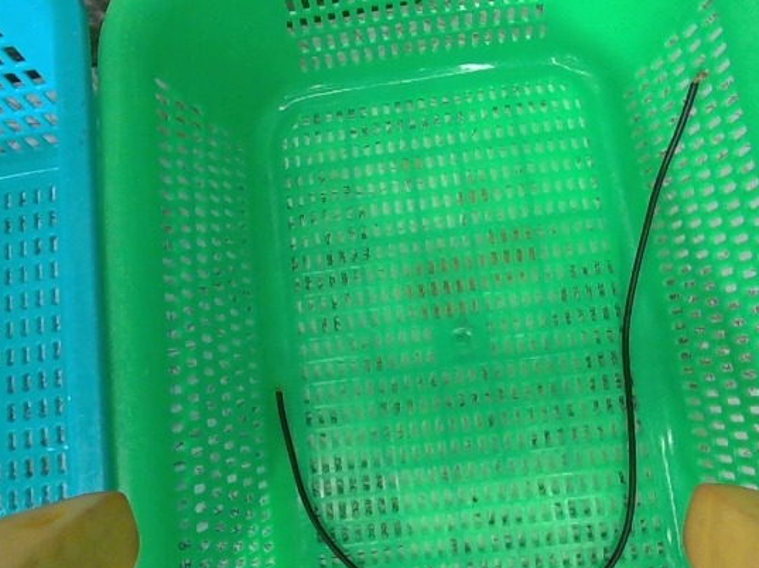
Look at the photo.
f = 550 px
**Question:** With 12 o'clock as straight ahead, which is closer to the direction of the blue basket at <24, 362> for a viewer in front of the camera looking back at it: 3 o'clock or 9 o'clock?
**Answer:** 3 o'clock.

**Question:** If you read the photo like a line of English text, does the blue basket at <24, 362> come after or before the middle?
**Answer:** Before.

